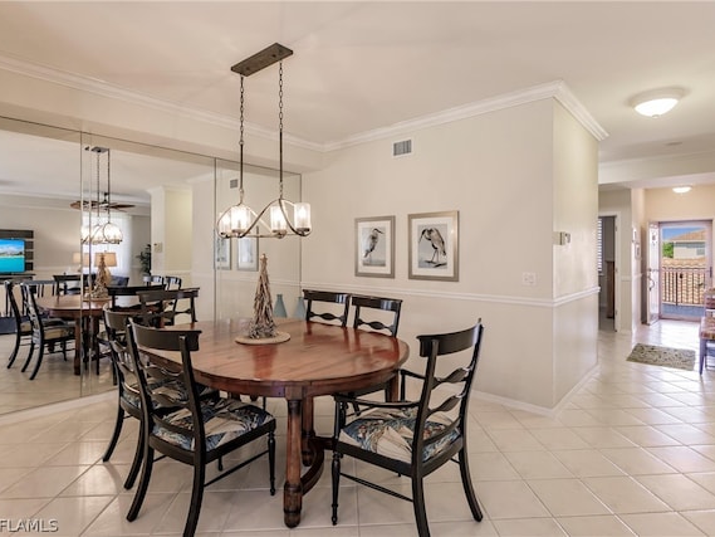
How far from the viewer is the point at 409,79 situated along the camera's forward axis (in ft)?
10.4

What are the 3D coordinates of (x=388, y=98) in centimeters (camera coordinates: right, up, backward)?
(28, 148, -356)

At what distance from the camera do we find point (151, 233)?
15.5 ft

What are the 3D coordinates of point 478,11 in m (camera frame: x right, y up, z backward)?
(0.68, 1.44, -2.28)

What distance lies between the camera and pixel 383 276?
4508 mm

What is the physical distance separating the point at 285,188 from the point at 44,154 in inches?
96.6

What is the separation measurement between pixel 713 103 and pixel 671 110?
31cm

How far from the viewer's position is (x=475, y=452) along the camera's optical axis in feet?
8.99

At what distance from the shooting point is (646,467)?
8.19 ft

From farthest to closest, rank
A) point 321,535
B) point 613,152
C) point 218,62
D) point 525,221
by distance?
1. point 613,152
2. point 525,221
3. point 218,62
4. point 321,535

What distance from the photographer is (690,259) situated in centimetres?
828

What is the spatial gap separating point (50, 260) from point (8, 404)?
1269 mm

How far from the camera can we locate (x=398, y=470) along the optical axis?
1.84m

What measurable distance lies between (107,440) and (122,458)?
0.36 m

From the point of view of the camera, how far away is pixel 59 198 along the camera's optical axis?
3.90m

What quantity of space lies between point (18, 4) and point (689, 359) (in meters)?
7.10

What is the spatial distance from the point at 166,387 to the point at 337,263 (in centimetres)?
273

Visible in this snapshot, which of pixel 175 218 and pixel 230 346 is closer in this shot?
pixel 230 346

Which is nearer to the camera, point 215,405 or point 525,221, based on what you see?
point 215,405

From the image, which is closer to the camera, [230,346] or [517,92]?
[230,346]

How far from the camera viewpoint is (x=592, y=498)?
2187mm

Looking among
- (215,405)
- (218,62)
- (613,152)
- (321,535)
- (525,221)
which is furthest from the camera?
(613,152)

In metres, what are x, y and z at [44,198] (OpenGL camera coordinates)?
(-3.01, 0.68, -4.04)
